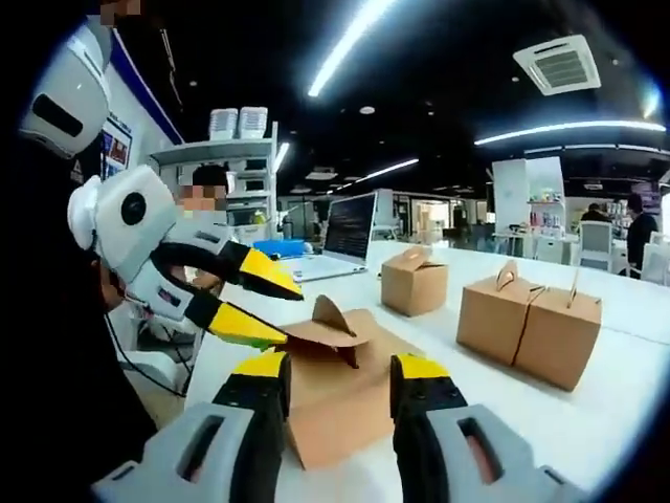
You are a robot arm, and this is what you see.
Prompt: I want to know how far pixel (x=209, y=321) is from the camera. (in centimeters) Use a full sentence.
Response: Pixel (x=209, y=321) sits 12 cm from the camera.

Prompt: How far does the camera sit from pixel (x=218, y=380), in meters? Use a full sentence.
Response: From the lens, pixel (x=218, y=380) is about 0.20 m away.

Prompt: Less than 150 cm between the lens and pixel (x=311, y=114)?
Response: no

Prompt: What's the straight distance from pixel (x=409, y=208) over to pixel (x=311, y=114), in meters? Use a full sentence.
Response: A string stretched from pixel (x=409, y=208) to pixel (x=311, y=114) would measure 3.11 m.

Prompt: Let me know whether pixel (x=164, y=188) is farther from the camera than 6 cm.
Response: yes

